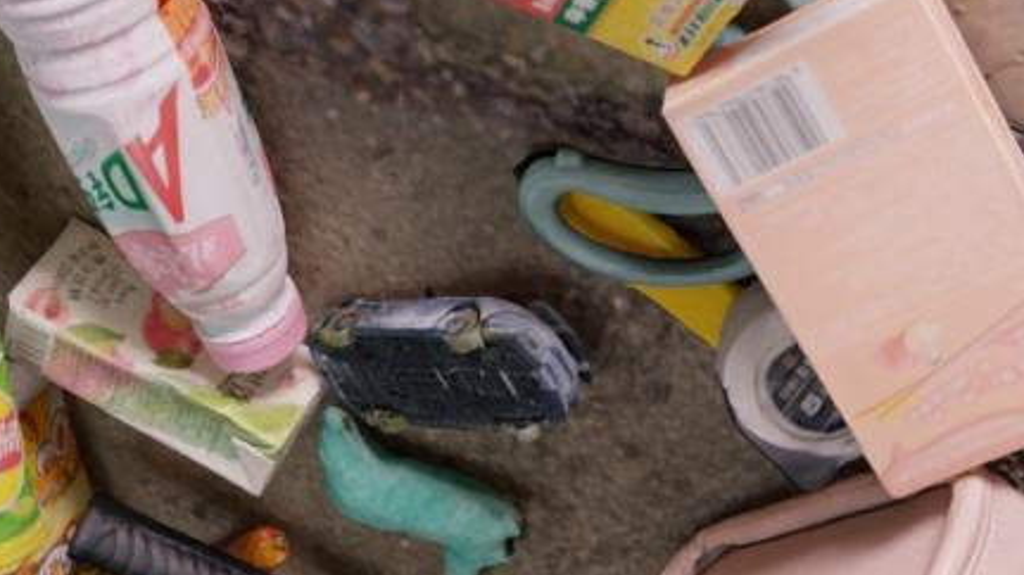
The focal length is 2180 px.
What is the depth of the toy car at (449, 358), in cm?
81.4
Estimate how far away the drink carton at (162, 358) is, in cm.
86.4
